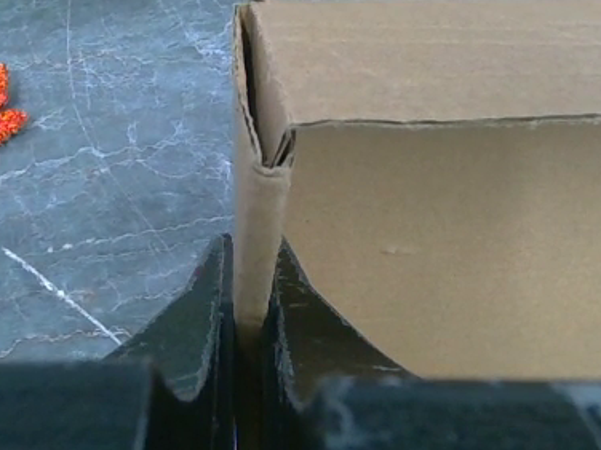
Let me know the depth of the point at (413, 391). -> Somewhere near 0.035 metres.
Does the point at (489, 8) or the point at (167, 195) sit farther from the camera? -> That's the point at (167, 195).
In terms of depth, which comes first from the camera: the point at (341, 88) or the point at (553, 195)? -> The point at (341, 88) is nearer.
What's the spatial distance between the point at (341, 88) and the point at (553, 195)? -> Roughly 0.108 metres.
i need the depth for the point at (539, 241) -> 0.187 metres, roughly.
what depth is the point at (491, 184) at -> About 0.173 metres.
